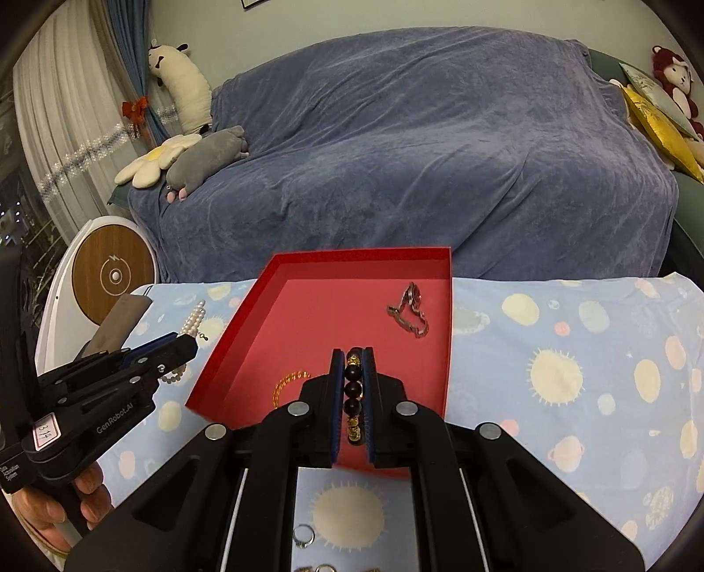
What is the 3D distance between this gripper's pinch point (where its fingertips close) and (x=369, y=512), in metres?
0.153

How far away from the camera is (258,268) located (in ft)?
3.140

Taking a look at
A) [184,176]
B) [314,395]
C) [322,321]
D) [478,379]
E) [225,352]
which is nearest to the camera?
[314,395]

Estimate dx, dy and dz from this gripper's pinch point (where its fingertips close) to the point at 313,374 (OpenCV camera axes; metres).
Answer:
(-0.042, 0.057, 0.145)

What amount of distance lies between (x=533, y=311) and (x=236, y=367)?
0.356 metres

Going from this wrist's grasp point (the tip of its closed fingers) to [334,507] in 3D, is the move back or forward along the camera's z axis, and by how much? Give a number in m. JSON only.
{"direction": "forward", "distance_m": 0.041}

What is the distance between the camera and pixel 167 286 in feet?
1.611

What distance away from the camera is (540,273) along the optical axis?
2.097ft

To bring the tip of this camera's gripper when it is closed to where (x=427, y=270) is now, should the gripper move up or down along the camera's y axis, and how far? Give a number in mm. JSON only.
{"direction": "up", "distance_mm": 55}

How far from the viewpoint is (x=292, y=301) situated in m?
0.364

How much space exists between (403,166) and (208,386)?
25.90 inches

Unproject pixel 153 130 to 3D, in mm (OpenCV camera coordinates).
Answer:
(-1218, -951, 1118)

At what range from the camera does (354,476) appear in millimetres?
189

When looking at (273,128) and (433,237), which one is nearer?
(433,237)

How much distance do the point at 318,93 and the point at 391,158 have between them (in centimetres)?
58.3

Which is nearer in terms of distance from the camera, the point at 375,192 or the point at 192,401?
the point at 192,401

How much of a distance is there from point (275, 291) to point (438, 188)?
1.632 feet

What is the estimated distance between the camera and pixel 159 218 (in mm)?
975

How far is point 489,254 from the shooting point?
673mm

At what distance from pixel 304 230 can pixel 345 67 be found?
75.5 cm

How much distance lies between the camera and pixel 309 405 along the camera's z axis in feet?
0.250

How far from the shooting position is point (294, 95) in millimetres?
1020

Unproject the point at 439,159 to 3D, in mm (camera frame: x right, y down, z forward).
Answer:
(229, -332, 631)

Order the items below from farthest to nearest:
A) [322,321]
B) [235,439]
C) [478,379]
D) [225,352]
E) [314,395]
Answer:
[322,321], [225,352], [478,379], [314,395], [235,439]

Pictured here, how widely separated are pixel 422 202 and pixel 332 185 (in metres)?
0.253

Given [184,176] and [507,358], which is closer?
[507,358]

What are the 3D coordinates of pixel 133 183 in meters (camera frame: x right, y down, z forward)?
(-1.024, -0.478, 0.887)
